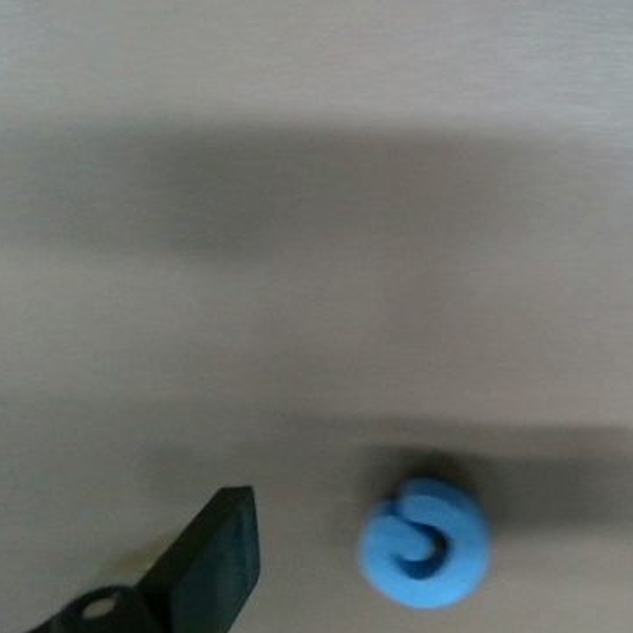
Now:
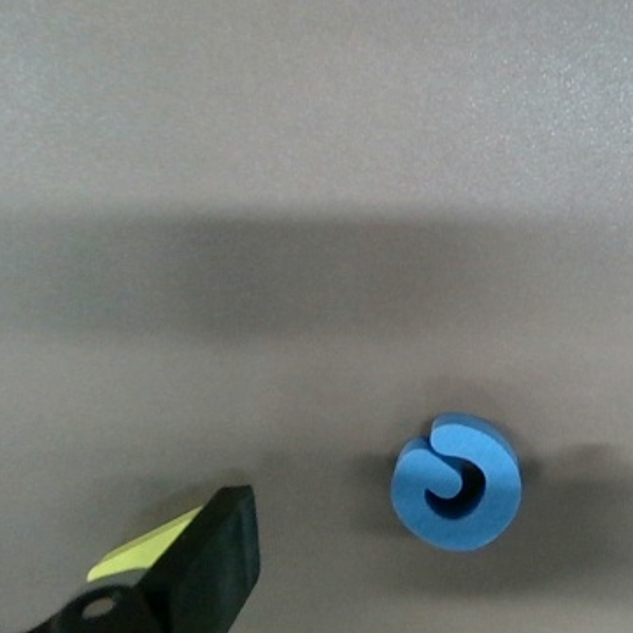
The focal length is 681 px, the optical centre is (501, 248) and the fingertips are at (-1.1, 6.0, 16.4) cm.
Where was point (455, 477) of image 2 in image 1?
[424, 543]
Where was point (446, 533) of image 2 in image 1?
[415, 591]
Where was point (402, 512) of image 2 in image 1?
[371, 572]
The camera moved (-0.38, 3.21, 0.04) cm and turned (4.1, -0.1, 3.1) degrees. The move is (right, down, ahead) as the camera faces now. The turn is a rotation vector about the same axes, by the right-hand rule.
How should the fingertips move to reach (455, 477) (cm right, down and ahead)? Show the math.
In image 1: (424, 543)
Lens distortion: small
Without the rotation = (424, 543) rotated by (-4.1, 0.1, -3.1) degrees = (441, 607)
Parallax in y = 607 - 477 = 130 px
Pixels from centre = 607 - 248 = 359 px
Depth = (focal length · move down - pixels from centre · move ahead) / parallax = (681 · 3.21 - 359 · 0.04) / 130 = (2186.01 - 14.36) / 130 = 2171.65 / 130 = 16.7 cm
Right of the camera = (x - centre x) · depth / focal length = (455 - 501) · 16.7 / 681 = -1.1 cm
Down from the camera = (y - centre y) · depth / focal length = (477 - 248) · 16.7 / 681 = 5.6 cm
From the fingertips = (right, down, depth) - fingertips = (-1.1, 5.6, 16.7) - (-1.1, 6.0, 16.4) = (0.0, -0.4, 0.3) cm
Between the fingers? yes
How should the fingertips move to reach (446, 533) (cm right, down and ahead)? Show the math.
In image 1: (415, 591)
Lens distortion: small
Without the rotation = (415, 591) rotated by (-4.1, 0.1, -3.1) degrees = (434, 659)
Parallax in y = 659 - 533 = 126 px
Pixels from centre = 659 - 248 = 411 px
Depth = (focal length · move down - pixels from centre · move ahead) / parallax = (681 · 3.21 - 411 · 0.04) / 126 = (2186.01 - 16.44) / 126 = 2169.57 / 126 = 17.2 cm
Right of the camera = (x - centre x) · depth / focal length = (446 - 501) · 17.2 / 681 = -1.4 cm
Down from the camera = (y - centre y) · depth / focal length = (533 - 248) · 17.2 / 681 = 7.2 cm
From the fingertips = (right, down, depth) - fingertips = (-1.4, 7.2, 17.2) - (-1.1, 6.0, 16.4) = (-0.3, 1.2, 0.8) cm
Between the fingers? maybe
